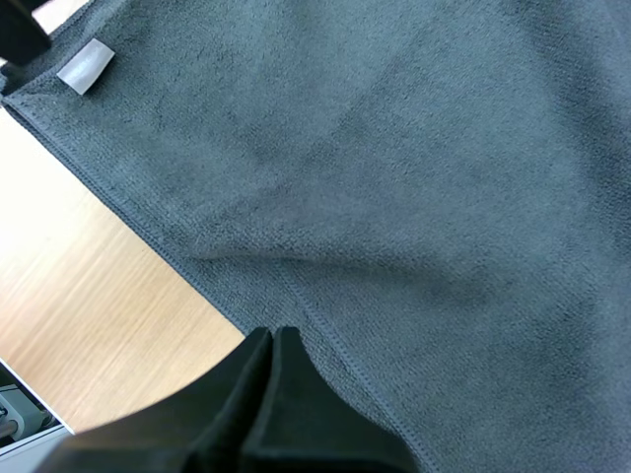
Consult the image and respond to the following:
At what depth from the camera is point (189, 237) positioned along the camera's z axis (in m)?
0.199

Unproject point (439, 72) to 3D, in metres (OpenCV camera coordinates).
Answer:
(0.068, -0.095, 0.213)

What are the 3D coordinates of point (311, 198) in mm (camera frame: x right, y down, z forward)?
(-4, -22, 203)

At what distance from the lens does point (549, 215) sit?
0.639 feet

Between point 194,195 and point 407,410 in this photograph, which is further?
point 194,195

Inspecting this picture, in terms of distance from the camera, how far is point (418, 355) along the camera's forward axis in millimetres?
184

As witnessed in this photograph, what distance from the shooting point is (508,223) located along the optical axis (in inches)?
7.63

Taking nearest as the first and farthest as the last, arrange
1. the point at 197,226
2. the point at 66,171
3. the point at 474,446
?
the point at 474,446 < the point at 197,226 < the point at 66,171

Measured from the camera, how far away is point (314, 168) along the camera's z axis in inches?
8.33

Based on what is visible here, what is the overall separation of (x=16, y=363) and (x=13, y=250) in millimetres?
65

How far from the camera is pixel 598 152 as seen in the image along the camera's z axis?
0.197 m

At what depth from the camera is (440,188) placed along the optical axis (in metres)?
0.203

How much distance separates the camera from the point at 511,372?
177 mm

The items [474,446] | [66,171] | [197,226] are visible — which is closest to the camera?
[474,446]

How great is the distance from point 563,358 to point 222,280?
171 mm

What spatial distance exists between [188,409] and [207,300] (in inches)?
5.71

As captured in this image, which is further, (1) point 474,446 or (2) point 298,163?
(2) point 298,163

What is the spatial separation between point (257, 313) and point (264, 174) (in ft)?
0.247

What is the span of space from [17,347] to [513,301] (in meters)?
0.268

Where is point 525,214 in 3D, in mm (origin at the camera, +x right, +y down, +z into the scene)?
(107, -13, 195)

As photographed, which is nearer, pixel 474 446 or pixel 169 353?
pixel 474 446

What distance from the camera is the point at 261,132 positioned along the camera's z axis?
21.7 centimetres

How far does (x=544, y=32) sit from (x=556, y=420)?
202mm
